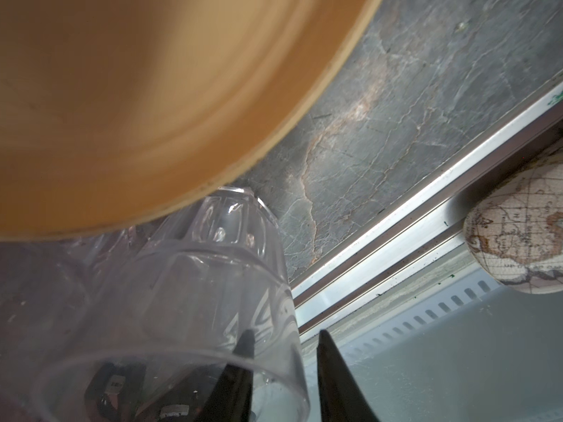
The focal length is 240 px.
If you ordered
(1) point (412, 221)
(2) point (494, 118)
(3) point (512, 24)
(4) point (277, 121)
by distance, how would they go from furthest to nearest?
(1) point (412, 221)
(2) point (494, 118)
(3) point (512, 24)
(4) point (277, 121)

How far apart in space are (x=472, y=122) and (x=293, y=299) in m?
0.157

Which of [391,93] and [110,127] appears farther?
[391,93]

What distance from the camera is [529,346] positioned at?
0.773 ft

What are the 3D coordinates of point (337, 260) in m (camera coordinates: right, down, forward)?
(0.040, 0.033, 0.169)

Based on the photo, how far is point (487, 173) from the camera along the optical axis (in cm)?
13.3

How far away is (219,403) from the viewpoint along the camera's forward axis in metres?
0.063

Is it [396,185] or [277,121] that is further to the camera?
[396,185]

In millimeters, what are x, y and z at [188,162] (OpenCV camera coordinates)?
(-28, -14, 72)

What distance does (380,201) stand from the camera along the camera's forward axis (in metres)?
0.143

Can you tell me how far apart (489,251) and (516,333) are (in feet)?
0.554

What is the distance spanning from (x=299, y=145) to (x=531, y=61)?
0.109 meters

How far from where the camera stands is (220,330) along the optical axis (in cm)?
7.0

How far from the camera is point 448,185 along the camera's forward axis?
0.138 m

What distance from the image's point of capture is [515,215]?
0.385 ft

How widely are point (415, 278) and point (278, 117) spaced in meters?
0.170

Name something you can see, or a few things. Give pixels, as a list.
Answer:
- bench tumbler (206, 292)

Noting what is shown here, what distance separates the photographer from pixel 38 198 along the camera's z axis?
0.072 meters
